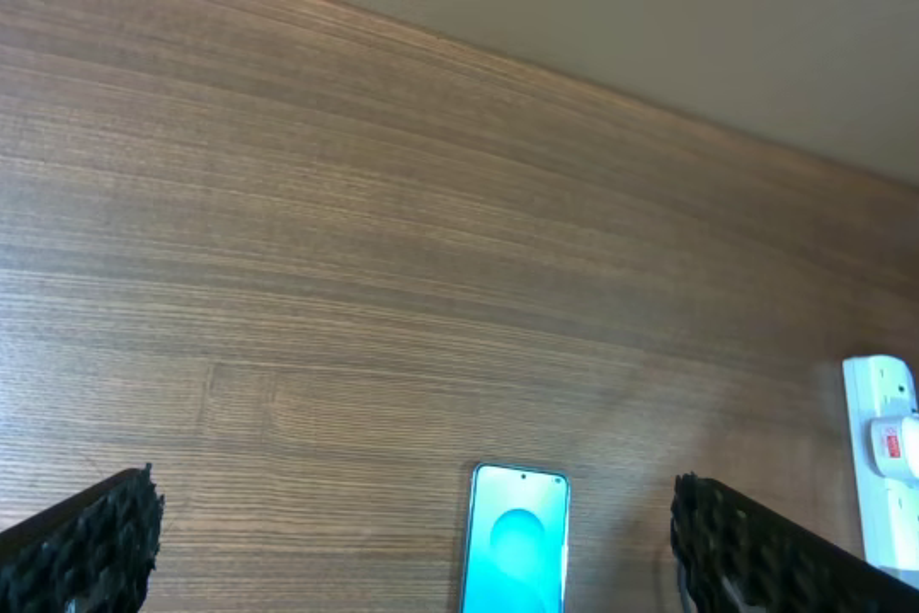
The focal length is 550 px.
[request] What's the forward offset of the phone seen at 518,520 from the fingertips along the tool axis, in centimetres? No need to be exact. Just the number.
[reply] 19
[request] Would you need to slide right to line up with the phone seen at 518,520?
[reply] yes
